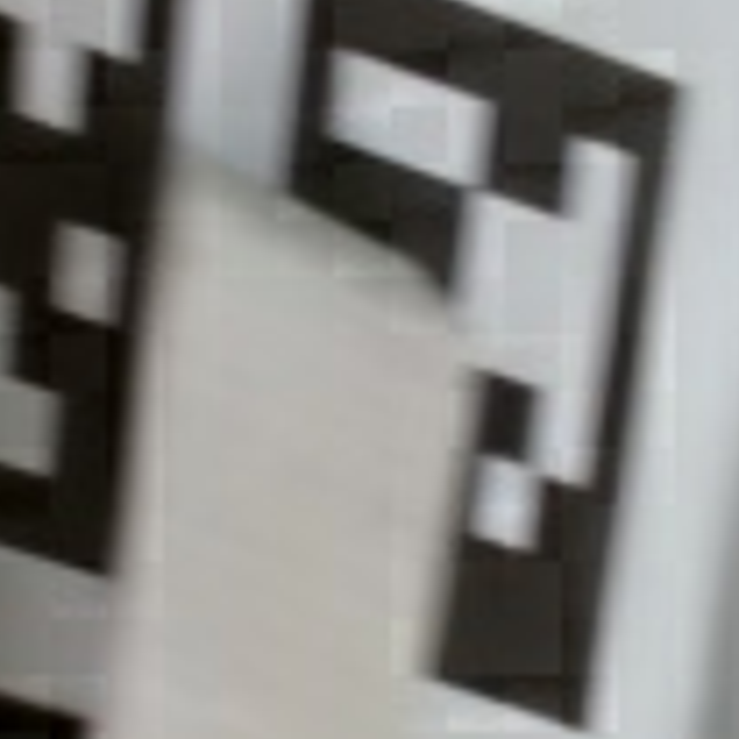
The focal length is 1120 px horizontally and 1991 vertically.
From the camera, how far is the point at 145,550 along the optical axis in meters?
0.110

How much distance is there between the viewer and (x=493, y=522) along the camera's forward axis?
0.489 ft

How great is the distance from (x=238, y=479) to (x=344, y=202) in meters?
0.037

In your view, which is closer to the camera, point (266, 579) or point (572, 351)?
point (266, 579)

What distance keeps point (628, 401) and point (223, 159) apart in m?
0.056

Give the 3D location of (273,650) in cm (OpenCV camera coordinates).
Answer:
(-1.0, 1.6, 11.3)

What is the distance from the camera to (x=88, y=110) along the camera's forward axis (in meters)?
0.134

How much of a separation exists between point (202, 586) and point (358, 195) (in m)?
0.042

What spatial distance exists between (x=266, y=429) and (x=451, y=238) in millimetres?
41

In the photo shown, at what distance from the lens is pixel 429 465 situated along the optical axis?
11.4 centimetres

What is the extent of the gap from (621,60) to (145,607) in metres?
0.073

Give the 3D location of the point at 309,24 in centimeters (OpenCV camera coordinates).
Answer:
(-0.7, -2.4, 13.8)

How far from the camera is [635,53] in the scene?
14.7cm

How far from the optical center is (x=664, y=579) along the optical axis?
0.155 meters

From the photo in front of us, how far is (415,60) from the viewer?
141mm

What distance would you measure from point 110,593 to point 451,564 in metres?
0.044

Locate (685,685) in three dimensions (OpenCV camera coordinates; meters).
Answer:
(0.042, 0.024, 0.157)

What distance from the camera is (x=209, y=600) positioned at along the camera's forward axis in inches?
4.38

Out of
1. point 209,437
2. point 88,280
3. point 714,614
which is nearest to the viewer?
point 209,437

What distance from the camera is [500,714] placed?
0.498 ft

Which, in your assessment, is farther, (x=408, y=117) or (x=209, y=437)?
(x=408, y=117)

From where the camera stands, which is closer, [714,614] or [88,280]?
[88,280]

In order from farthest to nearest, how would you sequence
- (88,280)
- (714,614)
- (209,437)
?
(714,614), (88,280), (209,437)
